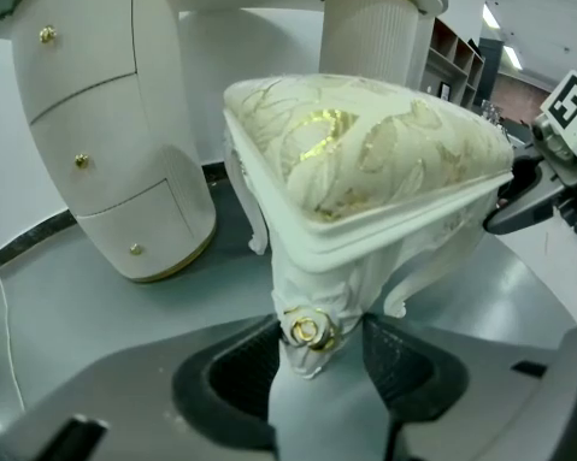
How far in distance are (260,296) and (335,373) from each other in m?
0.249

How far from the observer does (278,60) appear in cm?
60.5

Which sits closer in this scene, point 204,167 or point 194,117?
point 194,117

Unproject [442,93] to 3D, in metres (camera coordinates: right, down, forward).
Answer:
(1.136, -1.088, 0.876)

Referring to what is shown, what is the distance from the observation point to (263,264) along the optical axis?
0.525 meters

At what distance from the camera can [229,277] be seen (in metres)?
0.497

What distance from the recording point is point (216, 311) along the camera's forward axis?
428mm

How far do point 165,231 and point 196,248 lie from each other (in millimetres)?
112

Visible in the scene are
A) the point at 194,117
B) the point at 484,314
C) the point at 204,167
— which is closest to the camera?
the point at 484,314

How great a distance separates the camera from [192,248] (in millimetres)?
525

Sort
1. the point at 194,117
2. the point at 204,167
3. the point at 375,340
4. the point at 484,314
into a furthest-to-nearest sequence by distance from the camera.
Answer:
the point at 204,167 → the point at 194,117 → the point at 484,314 → the point at 375,340

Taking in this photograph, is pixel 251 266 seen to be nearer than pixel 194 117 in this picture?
Yes

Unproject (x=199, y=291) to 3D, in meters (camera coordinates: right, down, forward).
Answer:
(-0.241, 0.162, 0.466)

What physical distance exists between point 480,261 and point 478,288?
0.135 meters

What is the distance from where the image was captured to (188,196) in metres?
0.486

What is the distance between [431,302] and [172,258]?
72.1cm

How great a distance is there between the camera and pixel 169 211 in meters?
0.437

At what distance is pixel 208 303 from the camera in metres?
0.441

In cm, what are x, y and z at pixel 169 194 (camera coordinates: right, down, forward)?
(-29.9, -8.7, 42.4)

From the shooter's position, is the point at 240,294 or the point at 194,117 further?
the point at 194,117

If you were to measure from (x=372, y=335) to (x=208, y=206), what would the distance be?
2.019 feet

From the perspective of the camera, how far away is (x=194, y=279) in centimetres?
49.2

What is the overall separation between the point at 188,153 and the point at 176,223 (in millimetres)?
191
